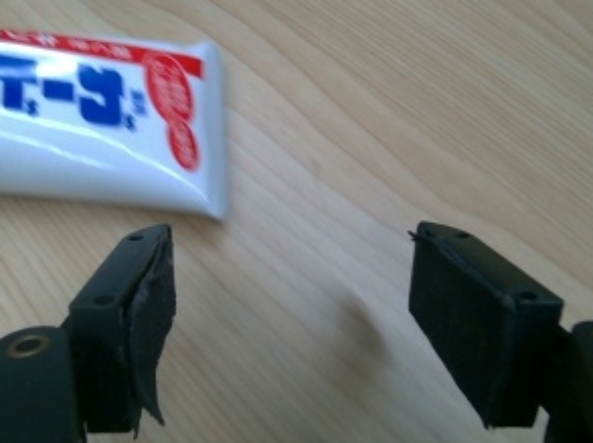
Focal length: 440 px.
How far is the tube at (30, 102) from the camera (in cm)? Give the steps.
Physical size ~ 4.3 cm
Edge pixels: (24, 194), (35, 34)
Apparent size = sqrt((35 - 24)**2 + (194 - 34)**2) = 160 px
Depth = focal length * physical size / apparent size = 440 * 4.3 / 160 = 11.8 cm
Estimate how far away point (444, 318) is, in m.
0.085
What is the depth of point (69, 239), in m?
0.123
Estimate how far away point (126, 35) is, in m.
0.154
